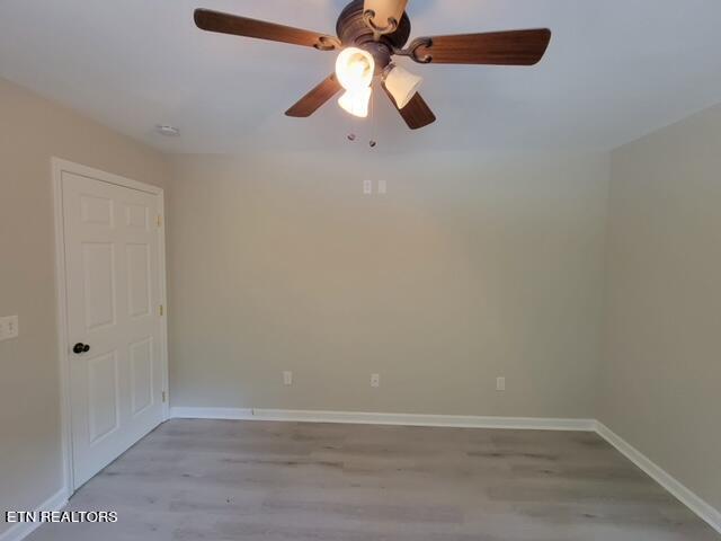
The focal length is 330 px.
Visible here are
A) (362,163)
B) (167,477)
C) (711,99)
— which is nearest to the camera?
(711,99)

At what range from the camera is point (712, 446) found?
1.91m

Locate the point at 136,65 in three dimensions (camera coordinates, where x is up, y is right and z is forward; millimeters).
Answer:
(968, -1059, 1557)

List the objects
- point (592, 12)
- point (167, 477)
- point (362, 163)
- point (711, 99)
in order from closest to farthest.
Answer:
point (592, 12) → point (711, 99) → point (167, 477) → point (362, 163)

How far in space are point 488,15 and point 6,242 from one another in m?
2.46

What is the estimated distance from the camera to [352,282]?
115 inches

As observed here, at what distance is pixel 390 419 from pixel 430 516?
1.05 metres

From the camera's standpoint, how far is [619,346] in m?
2.62

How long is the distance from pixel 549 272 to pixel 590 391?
1109 millimetres

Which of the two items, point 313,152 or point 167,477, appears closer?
point 167,477

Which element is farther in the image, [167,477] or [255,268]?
[255,268]

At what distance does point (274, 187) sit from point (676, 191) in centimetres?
294

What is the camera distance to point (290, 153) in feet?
9.45

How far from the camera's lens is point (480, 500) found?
2057 mm

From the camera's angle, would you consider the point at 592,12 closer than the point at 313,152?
Yes

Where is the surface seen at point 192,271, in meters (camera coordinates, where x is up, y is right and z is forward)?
(-0.01, -1.52, 2.97)

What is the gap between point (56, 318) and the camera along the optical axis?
1935 millimetres

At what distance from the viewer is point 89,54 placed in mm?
1470

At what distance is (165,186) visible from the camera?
2.88 m

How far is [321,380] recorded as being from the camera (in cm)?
298

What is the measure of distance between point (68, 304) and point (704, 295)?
3.83 metres

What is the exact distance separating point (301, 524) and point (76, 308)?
189 cm

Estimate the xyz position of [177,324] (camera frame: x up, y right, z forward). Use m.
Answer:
(-0.49, -1.67, 3.00)
